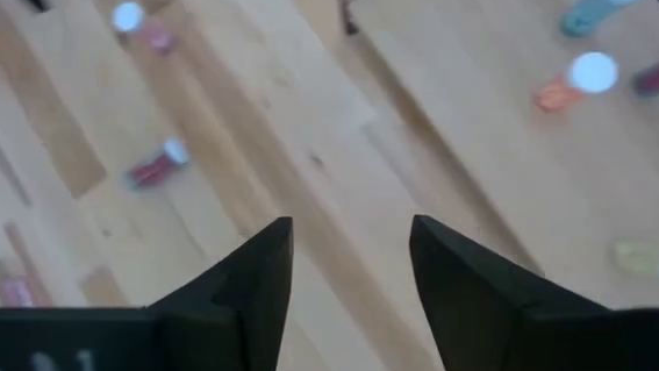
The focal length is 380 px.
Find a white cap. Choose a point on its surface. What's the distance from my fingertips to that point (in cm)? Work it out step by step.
Where the fingertips would meet: at (353, 232), depth: about 10.9 cm
White cap: at (593, 71), depth: about 23.7 cm
Ahead = object depth - fingertip depth = 23.7 - 10.9 = 12.8 cm
Right of the fingertips: about 16.5 cm
Down from the fingertips: about -8.0 cm
Distance = sqrt(ahead^2 + right^2 + down^2) = sqrt(12.8^2 + 16.5^2 + (-8.0)^2) = 22.4 cm
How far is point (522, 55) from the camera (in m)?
0.30
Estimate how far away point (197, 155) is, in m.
0.38
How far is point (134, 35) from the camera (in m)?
0.41
